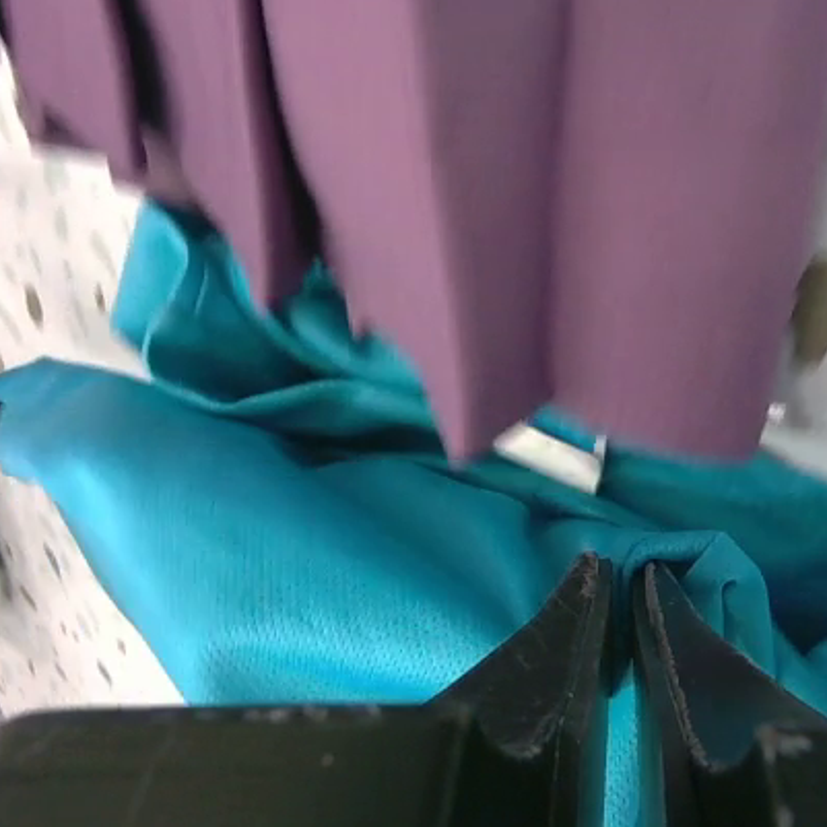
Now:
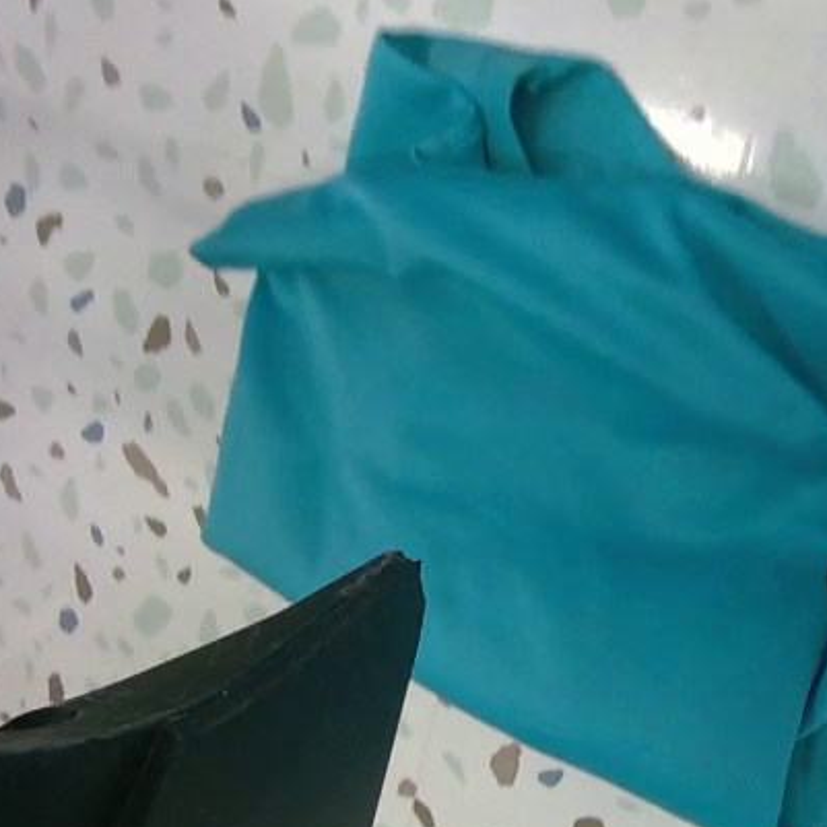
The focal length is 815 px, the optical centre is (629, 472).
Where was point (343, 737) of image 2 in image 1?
on the gripper
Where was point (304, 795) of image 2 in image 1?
on the gripper
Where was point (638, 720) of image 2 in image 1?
out of view
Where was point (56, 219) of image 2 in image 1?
hidden
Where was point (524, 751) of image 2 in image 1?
out of view
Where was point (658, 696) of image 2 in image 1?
out of view
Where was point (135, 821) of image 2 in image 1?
on the gripper
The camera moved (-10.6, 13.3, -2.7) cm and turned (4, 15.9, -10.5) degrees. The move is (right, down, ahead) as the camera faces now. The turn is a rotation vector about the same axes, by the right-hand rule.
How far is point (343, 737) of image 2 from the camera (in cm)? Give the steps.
Match in image 1: it moves with the camera, so can't triangulate
Depth ~ 11.0 cm
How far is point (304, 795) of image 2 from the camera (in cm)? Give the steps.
Match in image 1: it moves with the camera, so can't triangulate
Depth ~ 9.7 cm
